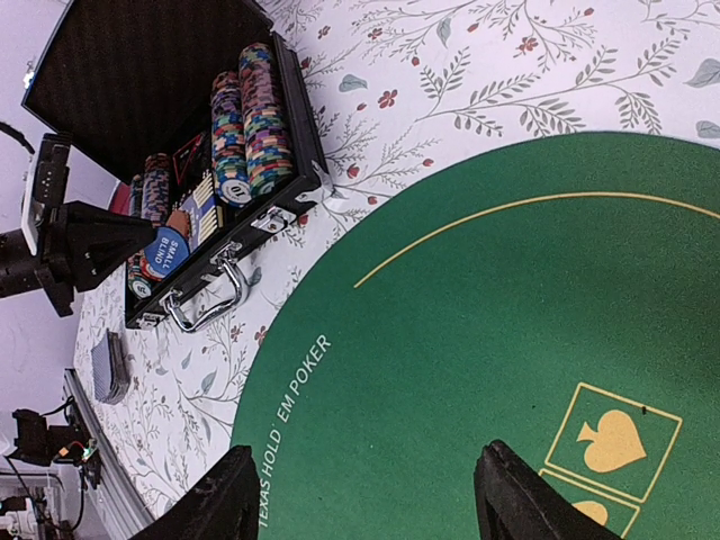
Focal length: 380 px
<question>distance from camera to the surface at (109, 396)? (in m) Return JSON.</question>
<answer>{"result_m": 0.403}</answer>
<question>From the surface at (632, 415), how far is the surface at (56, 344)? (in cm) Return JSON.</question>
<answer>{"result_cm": 92.5}</answer>
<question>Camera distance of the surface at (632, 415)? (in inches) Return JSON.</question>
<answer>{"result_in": 5.3}</answer>
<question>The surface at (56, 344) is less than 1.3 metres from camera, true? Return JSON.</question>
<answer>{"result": true}</answer>
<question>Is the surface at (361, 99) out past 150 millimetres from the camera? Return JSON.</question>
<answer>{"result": true}</answer>
